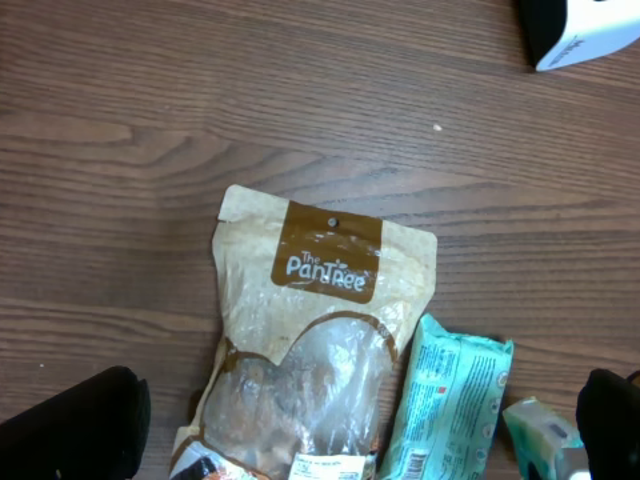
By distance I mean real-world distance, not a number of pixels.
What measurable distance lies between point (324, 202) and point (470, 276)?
0.13 m

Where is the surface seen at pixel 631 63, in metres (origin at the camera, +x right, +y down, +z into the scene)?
(0.260, -0.148, 0.341)

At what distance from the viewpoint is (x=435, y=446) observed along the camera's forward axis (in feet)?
0.99

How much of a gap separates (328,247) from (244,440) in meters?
0.14

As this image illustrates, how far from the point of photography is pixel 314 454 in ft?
0.92

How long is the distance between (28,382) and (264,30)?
288 mm

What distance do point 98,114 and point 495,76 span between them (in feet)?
0.95

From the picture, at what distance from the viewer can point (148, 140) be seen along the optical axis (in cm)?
30.4

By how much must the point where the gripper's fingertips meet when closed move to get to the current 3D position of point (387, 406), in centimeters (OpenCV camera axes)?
(4.4, 8.8, 22.0)

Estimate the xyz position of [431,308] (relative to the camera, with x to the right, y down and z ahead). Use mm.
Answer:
(85, 52, 324)

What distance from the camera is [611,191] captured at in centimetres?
33.9

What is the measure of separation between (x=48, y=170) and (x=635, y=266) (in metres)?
0.45

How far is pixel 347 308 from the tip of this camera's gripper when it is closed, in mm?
194

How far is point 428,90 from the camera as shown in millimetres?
324

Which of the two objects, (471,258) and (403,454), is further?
(471,258)

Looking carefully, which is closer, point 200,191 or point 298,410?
point 298,410

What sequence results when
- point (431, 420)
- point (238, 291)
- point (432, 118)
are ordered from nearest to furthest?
point (238, 291) → point (431, 420) → point (432, 118)

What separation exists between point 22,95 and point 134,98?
0.07 m

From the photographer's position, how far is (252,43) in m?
0.31

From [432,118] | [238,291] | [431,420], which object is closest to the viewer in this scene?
[238,291]

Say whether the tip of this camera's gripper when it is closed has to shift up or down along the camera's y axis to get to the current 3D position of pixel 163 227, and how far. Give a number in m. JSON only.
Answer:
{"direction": "up", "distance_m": 0.043}

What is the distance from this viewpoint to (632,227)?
34.1 centimetres

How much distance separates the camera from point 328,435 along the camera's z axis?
283 millimetres

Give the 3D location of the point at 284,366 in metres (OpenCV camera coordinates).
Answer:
(-0.022, 0.080, 0.278)

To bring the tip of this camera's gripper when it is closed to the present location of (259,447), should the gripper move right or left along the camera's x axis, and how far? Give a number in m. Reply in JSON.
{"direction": "left", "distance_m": 0.044}

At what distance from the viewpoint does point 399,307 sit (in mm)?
298

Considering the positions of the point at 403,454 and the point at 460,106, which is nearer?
the point at 403,454
